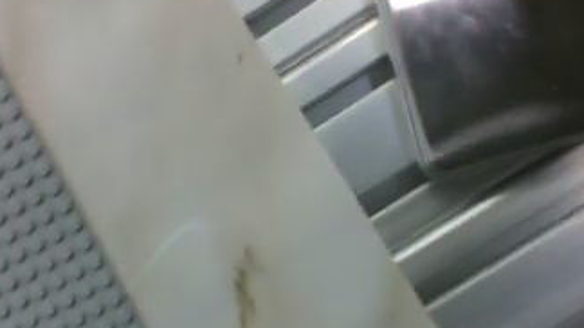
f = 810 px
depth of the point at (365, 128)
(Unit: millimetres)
308
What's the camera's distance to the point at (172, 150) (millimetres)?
306
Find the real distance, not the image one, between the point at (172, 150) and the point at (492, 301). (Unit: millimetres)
134
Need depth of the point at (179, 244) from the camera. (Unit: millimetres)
306
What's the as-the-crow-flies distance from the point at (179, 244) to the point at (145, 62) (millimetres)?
70
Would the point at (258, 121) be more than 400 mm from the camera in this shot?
nope
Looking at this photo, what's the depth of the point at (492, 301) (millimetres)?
307
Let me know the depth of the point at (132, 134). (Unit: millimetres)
307
